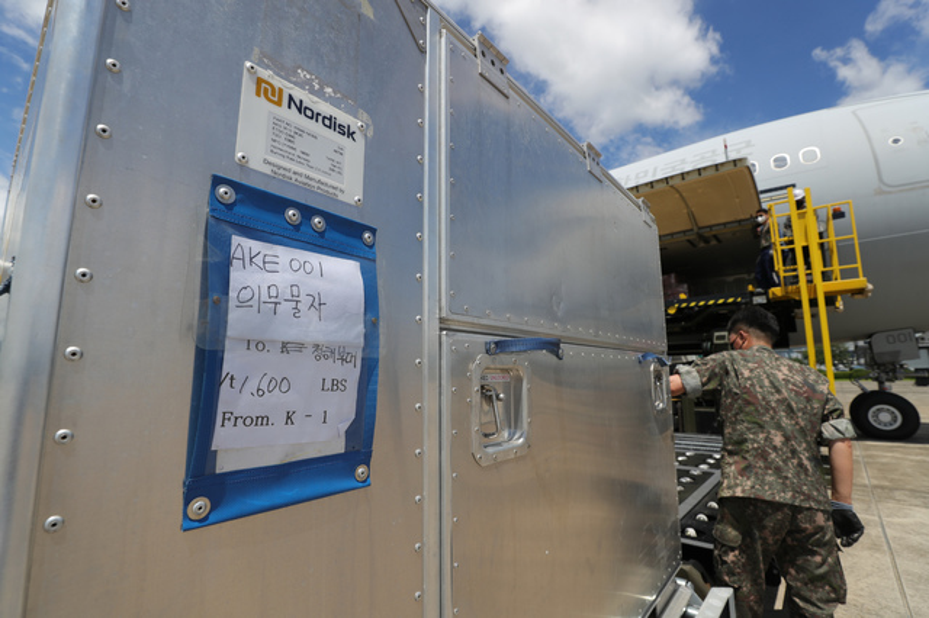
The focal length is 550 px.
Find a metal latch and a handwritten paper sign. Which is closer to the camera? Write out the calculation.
Metal latch: at (500, 409), depth ~ 103.9 cm
Handwritten paper sign: at (289, 347), depth ~ 72.6 cm
Compare the depths: 72.6 < 103.9
Answer: handwritten paper sign
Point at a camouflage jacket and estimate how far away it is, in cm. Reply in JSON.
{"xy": [770, 424], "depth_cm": 173.0}
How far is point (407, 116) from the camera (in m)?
0.917
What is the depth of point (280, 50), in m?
0.757
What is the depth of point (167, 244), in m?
0.653
